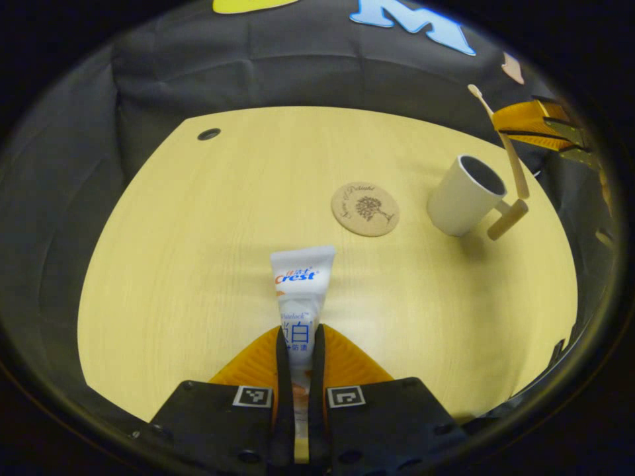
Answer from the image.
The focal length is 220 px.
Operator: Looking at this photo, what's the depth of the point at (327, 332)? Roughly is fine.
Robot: 13 centimeters
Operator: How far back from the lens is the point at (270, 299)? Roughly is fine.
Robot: 21 centimeters
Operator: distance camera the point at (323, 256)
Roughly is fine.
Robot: 15 centimeters
